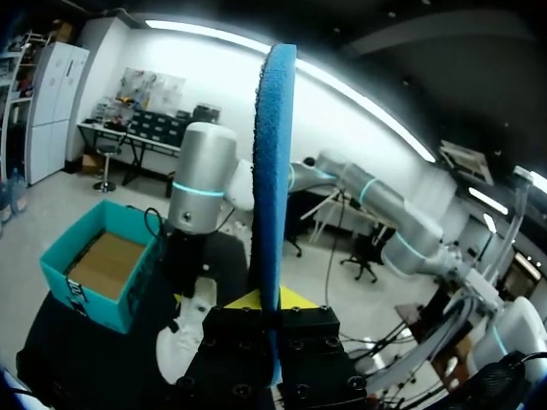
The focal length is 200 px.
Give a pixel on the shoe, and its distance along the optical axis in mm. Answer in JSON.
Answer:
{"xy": [185, 329], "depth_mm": 337}

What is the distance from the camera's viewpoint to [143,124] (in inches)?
88.60

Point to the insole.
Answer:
(275, 158)

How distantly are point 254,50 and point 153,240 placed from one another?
3161 mm

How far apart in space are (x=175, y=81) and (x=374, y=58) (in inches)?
124.82

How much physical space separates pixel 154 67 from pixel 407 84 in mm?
4243

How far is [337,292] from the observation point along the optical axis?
222.6 centimetres

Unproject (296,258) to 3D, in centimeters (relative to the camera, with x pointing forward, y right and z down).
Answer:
(262.8, 30.8, 71.6)

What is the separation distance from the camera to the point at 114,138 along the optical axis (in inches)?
98.64

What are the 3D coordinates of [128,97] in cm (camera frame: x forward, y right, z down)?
(232.3, -235.0, -177.2)

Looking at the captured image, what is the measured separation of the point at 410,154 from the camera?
3640mm

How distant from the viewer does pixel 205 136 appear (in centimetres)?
30.0

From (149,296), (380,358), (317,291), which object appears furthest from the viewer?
(317,291)

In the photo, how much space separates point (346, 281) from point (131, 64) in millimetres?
4797

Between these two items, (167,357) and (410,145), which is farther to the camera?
(410,145)

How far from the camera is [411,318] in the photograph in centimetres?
91.0

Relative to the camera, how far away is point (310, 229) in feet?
11.902

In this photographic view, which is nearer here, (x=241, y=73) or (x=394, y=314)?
(x=394, y=314)

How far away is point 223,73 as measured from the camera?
100.06 inches
